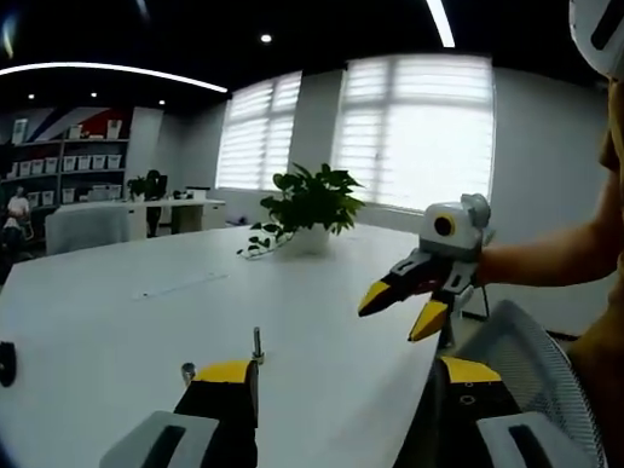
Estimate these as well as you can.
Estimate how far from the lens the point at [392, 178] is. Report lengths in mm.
2440 millimeters.
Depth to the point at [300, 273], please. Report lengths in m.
0.775 meters.
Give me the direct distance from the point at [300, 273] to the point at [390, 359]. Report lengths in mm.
442 millimeters.
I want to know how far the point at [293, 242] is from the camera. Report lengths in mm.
1077 millimeters.
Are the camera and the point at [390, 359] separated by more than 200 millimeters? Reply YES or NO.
YES.
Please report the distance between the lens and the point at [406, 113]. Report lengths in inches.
89.8 inches.
